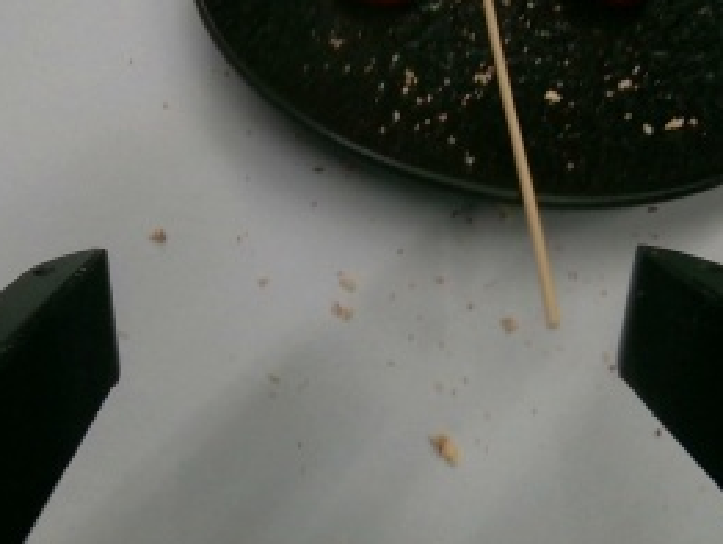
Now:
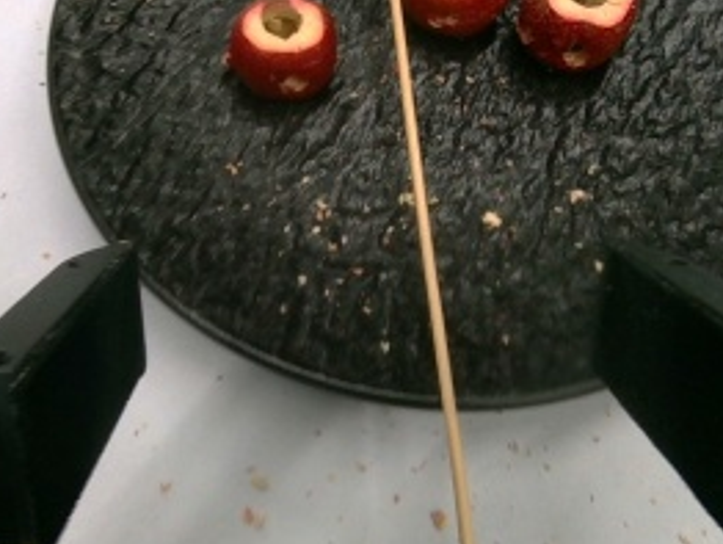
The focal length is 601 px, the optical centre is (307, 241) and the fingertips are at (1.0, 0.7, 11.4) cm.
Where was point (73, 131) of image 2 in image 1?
out of view
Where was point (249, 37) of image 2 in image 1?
out of view
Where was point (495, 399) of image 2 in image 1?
[567, 198]
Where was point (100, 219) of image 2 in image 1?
[231, 54]
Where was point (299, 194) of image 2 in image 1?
[390, 66]
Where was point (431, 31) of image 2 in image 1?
out of view
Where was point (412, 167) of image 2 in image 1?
[492, 52]
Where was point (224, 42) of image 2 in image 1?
out of view
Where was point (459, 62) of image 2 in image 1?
out of view
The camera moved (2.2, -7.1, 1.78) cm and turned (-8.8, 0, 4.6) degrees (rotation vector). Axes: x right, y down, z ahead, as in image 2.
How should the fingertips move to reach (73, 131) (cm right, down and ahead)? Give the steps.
Match in image 1: out of view, so can't triangulate
Depth by eye: about 15.1 cm
Right of the camera = (x - centre x) * depth / focal length = (73 - 307) * 15.1 / 601 = -5.9 cm
Down from the camera = (y - centre y) * depth / focal length = (131 - 241) * 15.1 / 601 = -2.8 cm
From the fingertips = (right, down, depth) - fingertips = (-5.9, -2.8, 15.1) - (1.0, 0.7, 11.4) = (-6.9, -3.5, 3.7) cm
Would the fingertips close on that exact spot? no
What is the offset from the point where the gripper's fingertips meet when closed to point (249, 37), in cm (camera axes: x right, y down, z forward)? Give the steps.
Match in image 1: out of view, so can't triangulate
Depth by eye: about 15.6 cm
Right of the camera = (x - centre x) * depth / focal length = (249 - 307) * 15.6 / 601 = -1.5 cm
Down from the camera = (y - centre y) * depth / focal length = (37 - 241) * 15.6 / 601 = -5.3 cm
From the fingertips = (right, down, depth) - fingertips = (-1.5, -5.3, 15.6) - (1.0, 0.7, 11.4) = (-2.5, -6.0, 4.2) cm
Would the fingertips close on that exact spot? no
